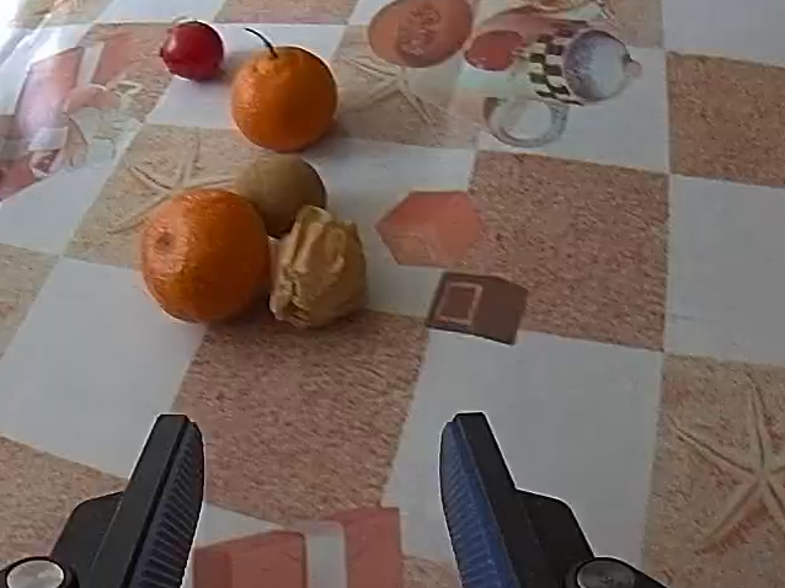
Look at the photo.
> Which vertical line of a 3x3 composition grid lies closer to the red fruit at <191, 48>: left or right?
Left.
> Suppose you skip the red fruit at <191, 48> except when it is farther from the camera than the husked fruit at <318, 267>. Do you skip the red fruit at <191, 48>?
No.
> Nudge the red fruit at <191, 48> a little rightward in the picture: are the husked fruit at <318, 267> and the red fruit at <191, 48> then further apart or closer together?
Closer together.
